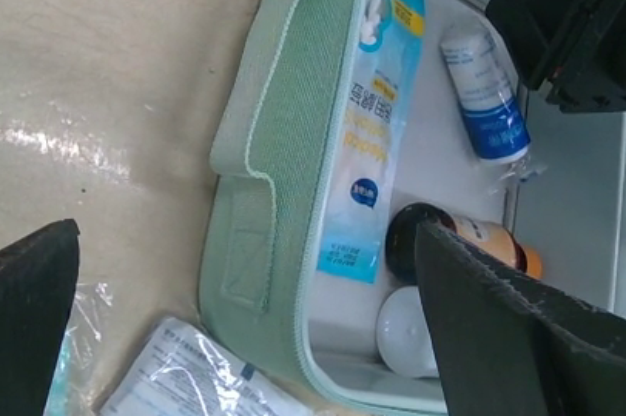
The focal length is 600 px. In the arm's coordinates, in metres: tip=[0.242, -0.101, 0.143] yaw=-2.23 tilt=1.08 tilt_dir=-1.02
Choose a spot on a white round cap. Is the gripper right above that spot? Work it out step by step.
White round cap: at (403, 335)
Spot straight below the gripper: (87, 226)
Gap right in the picture ≈ 0.160 m
Gap up in the picture ≈ -0.058 m
Picture right, in the arm's axes = (cos(yaw), sin(yaw)) = (cos(-2.23), sin(-2.23)) = (-0.612, -0.790)
Picture up, in the arm's axes = (-sin(yaw), cos(yaw)) = (0.790, -0.612)
Move = gap right × picture right + gap up × picture up = 0.160 × (-0.612, -0.790) + (-0.058) × (0.790, -0.612) = (-0.144, -0.091) m
New position = tip + move = (0.242, -0.101) + (-0.144, -0.091) = (0.098, -0.192) m
Length of the move = √((-0.144)² + (-0.091)²) = 0.170 m
Lined up (within 0.02 m)? 0.170 ≥ 0.02, so no
